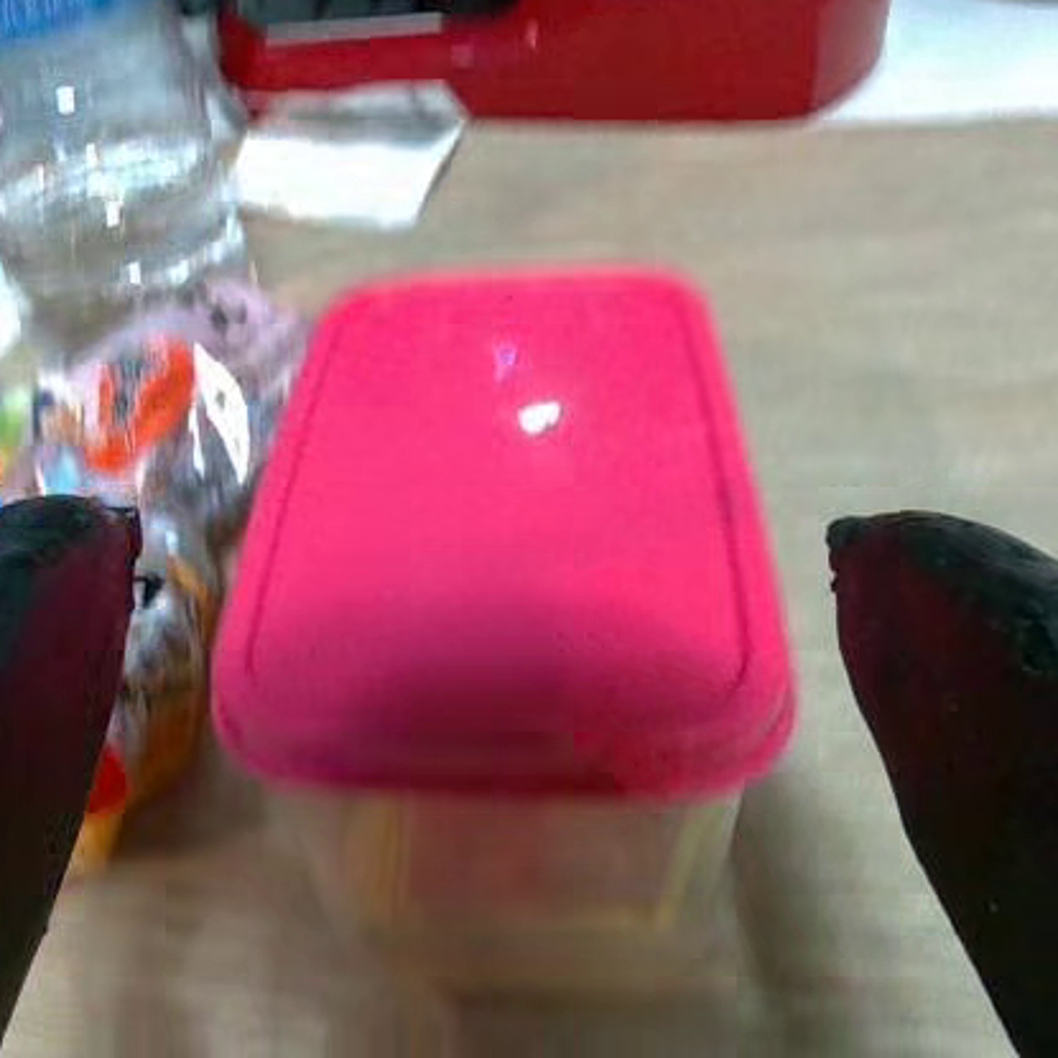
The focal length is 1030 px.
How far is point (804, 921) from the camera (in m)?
0.151
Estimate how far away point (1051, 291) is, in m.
0.275
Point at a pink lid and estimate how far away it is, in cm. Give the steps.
Position in the image: (503, 587)
Endpoints: (248, 534), (763, 534)
Apparent size = 763 − 248 = 515 px
Actual size ≈ 6.6 cm
Distance from the camera = focal length × actual size ÷ apparent size = 1030 × 6.6 ÷ 515 = 13.2 cm
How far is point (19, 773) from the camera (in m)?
0.071
